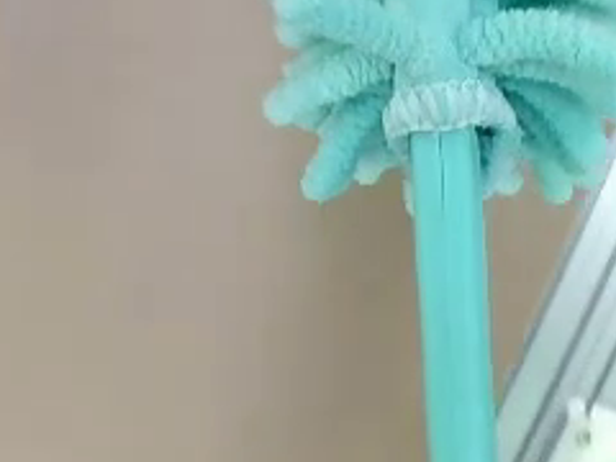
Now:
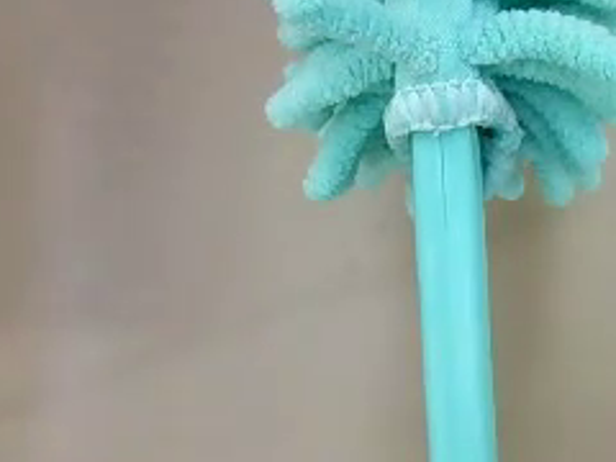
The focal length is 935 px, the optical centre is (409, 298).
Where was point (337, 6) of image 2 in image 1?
moved
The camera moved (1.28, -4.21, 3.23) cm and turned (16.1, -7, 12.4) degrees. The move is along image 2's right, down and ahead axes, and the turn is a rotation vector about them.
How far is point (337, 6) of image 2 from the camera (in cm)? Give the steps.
Match in image 1: it moved, so can't triangulate
Depth by eye ~ 12.8 cm
